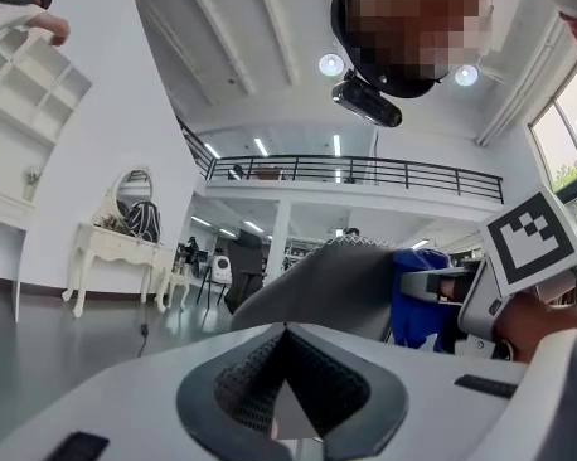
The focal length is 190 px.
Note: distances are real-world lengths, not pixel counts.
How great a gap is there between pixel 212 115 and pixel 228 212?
3.67 metres

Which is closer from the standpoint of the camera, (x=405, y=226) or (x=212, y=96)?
(x=405, y=226)

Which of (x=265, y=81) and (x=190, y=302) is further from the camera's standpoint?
(x=265, y=81)

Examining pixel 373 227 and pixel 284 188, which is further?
pixel 373 227

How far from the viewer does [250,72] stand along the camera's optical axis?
4922mm

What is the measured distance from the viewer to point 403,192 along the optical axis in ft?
12.07

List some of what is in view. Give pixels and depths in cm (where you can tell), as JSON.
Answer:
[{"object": "dressing table", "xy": [119, 252], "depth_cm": 139.5}, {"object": "white walls", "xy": [119, 68]}, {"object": "oval mirror", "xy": [134, 200]}, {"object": "railed balcony", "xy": [383, 168], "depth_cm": 417.7}]

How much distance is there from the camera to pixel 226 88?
5489 mm

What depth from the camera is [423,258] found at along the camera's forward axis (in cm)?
22.1

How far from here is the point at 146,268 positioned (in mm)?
2111

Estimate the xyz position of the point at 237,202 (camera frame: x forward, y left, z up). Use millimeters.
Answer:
(5313, 1458, 814)

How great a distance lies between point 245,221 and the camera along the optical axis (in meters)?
7.33

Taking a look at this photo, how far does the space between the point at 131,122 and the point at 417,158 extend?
19.848 ft

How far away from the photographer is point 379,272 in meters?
0.25

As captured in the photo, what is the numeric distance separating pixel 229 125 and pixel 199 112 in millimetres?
1780

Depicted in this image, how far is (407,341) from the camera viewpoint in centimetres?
20.1

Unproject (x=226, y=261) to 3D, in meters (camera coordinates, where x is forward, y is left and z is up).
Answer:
(3.039, 1.028, -0.513)

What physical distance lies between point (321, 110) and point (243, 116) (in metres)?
2.56
